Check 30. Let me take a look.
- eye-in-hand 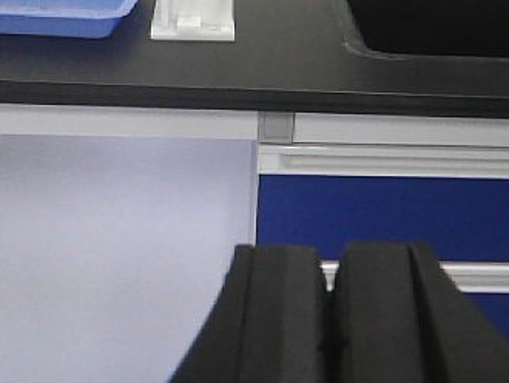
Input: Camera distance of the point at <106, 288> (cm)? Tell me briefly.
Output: About 133.4 cm.
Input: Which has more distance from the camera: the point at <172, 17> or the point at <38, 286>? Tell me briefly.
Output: My answer is the point at <38, 286>.
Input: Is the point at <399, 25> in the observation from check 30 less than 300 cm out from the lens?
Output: Yes.
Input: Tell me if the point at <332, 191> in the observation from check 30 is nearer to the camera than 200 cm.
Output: Yes.
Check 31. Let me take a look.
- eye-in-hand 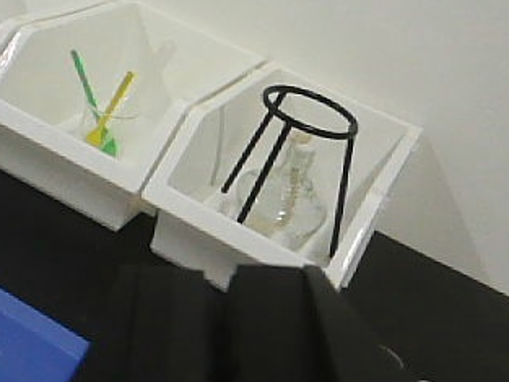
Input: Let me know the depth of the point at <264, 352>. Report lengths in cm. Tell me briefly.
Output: The camera is 9.8 cm from the point at <264, 352>.
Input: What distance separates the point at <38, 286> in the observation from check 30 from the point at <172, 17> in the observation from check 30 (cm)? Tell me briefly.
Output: That's roughly 59.9 cm.
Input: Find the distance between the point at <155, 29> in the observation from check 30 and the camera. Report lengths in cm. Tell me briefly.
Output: It's roughly 90.9 cm from the lens.
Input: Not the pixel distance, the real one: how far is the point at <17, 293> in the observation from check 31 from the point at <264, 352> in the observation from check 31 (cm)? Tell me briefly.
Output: Around 46.5 cm, point to point.
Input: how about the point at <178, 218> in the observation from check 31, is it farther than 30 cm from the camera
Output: Yes.
